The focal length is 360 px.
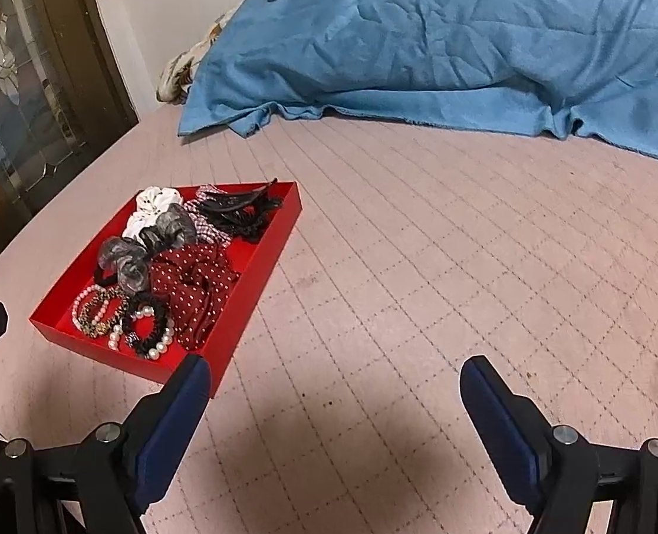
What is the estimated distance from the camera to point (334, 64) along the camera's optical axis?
0.537 metres

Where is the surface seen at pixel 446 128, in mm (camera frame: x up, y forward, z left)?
(204, 487, -172)

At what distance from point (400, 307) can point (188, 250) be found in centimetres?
18.0

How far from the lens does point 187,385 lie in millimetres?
93

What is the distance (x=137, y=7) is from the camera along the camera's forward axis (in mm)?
881

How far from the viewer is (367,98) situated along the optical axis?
55.9 cm

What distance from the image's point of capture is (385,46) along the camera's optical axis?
494 millimetres

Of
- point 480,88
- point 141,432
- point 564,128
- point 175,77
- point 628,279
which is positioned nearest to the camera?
point 141,432

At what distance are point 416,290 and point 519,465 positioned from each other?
22.2cm

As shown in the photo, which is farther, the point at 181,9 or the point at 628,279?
the point at 181,9

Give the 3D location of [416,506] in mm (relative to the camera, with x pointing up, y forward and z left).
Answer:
(-132, 164, -47)

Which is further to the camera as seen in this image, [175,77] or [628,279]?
[175,77]

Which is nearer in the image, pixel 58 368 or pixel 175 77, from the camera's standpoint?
pixel 58 368

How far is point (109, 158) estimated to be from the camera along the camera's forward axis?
697mm

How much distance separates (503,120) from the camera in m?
0.465

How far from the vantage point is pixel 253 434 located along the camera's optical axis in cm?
21.4

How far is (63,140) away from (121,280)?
0.997 metres

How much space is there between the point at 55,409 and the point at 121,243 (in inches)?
6.83

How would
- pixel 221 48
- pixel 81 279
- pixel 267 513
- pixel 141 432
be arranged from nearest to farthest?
pixel 141 432, pixel 267 513, pixel 81 279, pixel 221 48

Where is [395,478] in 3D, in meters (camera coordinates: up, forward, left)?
(-0.121, 0.178, -0.037)

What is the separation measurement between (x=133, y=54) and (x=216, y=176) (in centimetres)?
99.2

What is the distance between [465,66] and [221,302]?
0.487 metres

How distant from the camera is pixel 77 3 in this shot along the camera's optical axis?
0.743 metres
